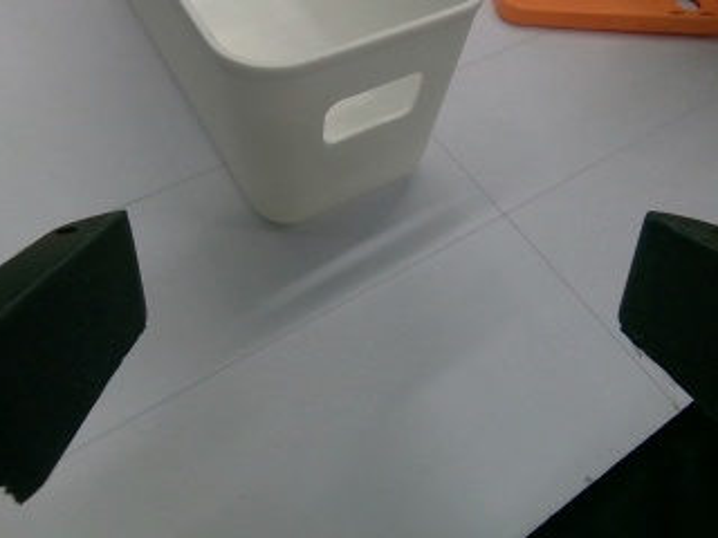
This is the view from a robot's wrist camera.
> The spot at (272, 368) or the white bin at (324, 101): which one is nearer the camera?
the white bin at (324, 101)
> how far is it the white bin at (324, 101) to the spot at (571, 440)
15.0 cm
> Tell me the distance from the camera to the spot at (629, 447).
18.2 cm
